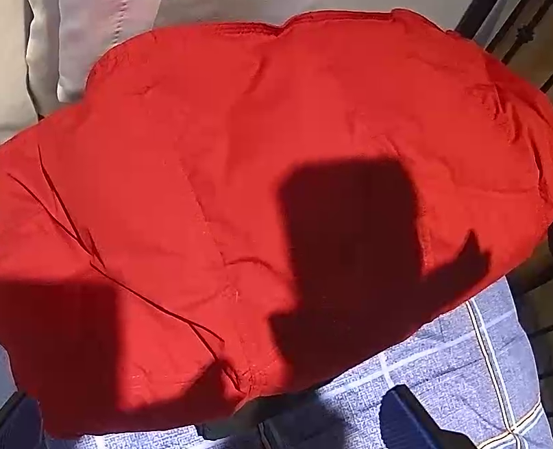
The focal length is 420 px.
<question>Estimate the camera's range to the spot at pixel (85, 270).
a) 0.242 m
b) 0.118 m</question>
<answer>a</answer>
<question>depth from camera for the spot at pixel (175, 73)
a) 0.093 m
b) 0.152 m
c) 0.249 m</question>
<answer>c</answer>
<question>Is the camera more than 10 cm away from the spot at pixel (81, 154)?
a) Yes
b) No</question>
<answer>a</answer>
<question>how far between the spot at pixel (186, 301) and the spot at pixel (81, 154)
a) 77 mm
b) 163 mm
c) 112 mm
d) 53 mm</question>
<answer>c</answer>
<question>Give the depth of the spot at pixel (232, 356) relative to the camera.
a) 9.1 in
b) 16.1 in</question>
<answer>a</answer>
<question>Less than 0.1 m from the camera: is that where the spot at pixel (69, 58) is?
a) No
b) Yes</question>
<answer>a</answer>
